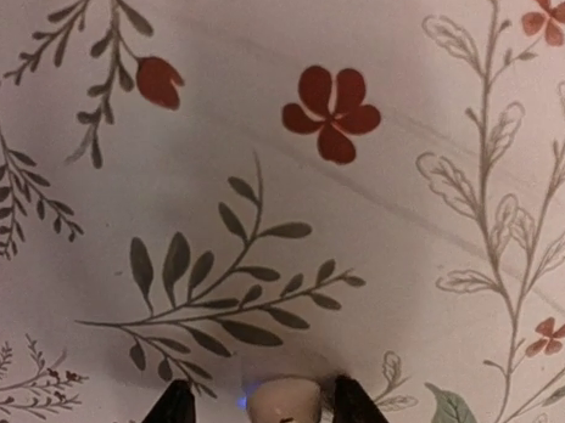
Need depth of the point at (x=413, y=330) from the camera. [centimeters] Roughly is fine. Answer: ~9 cm.
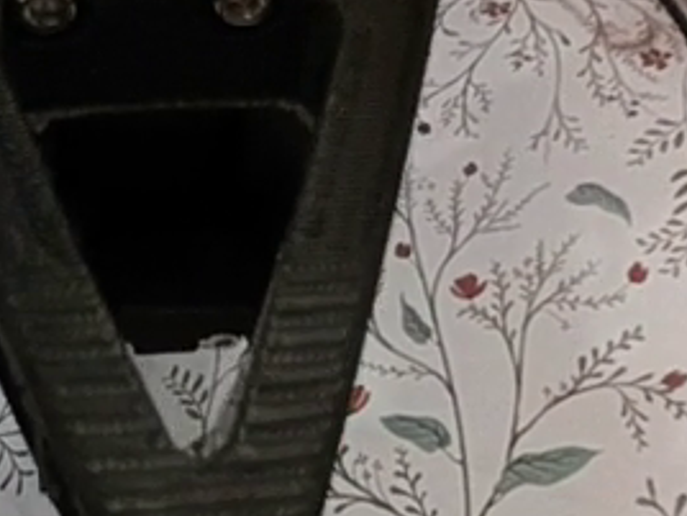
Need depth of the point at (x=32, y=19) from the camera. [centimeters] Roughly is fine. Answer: ~8 cm.
